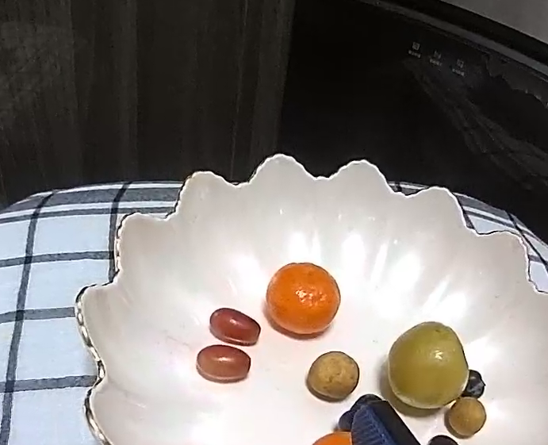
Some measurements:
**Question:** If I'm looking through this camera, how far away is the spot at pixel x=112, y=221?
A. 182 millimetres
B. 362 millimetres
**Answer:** B

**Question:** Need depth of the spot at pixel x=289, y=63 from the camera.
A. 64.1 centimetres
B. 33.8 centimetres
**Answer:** A

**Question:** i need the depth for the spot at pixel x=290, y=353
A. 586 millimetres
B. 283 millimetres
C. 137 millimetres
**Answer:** B

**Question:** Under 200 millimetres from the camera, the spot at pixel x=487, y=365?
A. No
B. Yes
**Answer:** A

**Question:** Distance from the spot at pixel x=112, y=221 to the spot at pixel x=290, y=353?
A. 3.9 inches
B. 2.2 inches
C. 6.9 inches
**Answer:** C

